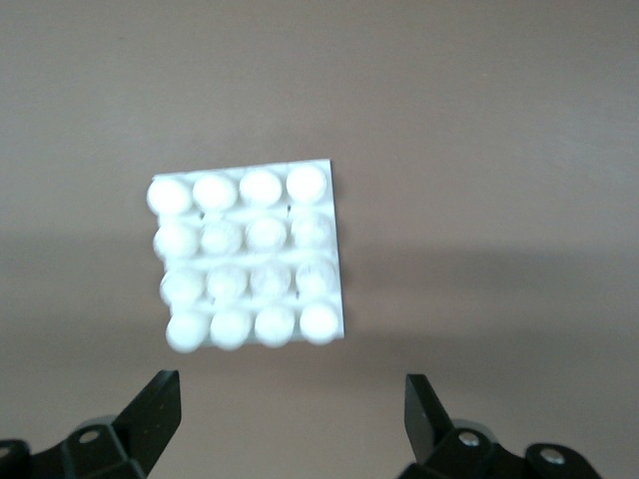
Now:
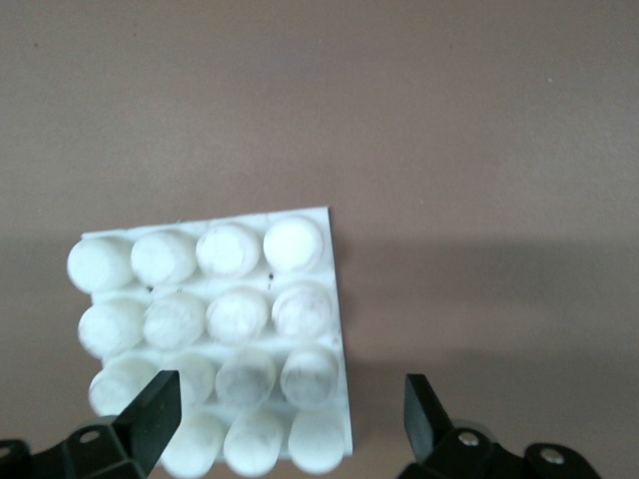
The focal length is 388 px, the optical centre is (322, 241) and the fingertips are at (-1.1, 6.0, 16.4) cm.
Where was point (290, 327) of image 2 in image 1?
[304, 239]
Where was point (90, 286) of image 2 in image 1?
[162, 212]
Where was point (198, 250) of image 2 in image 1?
[241, 186]
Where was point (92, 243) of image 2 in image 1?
[163, 182]
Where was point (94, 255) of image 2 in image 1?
[165, 190]
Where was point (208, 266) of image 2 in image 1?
[248, 198]
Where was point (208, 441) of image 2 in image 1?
[243, 321]
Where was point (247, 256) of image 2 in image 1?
[275, 191]
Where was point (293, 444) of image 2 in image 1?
[303, 322]
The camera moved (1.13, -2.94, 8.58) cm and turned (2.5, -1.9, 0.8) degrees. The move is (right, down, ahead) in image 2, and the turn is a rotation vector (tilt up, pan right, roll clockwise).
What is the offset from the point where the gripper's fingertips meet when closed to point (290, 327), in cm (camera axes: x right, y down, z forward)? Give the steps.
Same point in image 1: (304, 239)
Lens distortion: small
Corrected for the turn = (304, 239) rotated by (-2.5, 1.9, -0.8) degrees = (317, 256)
Disparity in y = 256 - 327 = -71 px
Pixels from centre = 256 - 241 = 15 px
Depth = (focal length * move down - pixels from centre * move ahead) / disparity = (388 * (-2.94) - 15 * 8.58) / (-71) = (-1140.72 - 128.7) / (-71) = -1269.42 / (-71) = 17.9 cm
Right of the camera = (x - centre x) * depth / focal length = (290 - 322) * 17.9 / 388 = -1.5 cm
Down from the camera = (y - centre y) * depth / focal length = (327 - 241) * 17.9 / 388 = 4.0 cm
Offset = (right, down, depth) - fingertips = (-1.5, 4.0, 17.9) - (-1.1, 6.0, 16.4) = (-0.4, -2.0, 1.5) cm
Would closing now pinch that exact spot? no
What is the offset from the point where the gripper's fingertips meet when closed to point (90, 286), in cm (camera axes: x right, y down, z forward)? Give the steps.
Same point in image 1: (162, 212)
Lens distortion: small
Corrected for the turn = (162, 212) rotated by (-2.5, 1.9, -0.8) degrees = (177, 231)
Disparity in x = 177 - 90 = 87 px
Pixels from centre = 177 - 322 = -145 px
Depth = (focal length * move right - pixels from centre * move ahead) / disparity = (388 * 1.13 - (-145) * 8.58) / 87 = (438.44 - (-1244.1)) / 87 = 1682.54 / 87 = 19.3 cm
Right of the camera: about -11.7 cm
Down from the camera: about 2.3 cm
Offset = (right, down, depth) - fingertips = (-11.7, 2.3, 19.3) - (-1.1, 6.0, 16.4) = (-10.6, -3.7, 2.9) cm
Would closing now pinch that exact spot? no
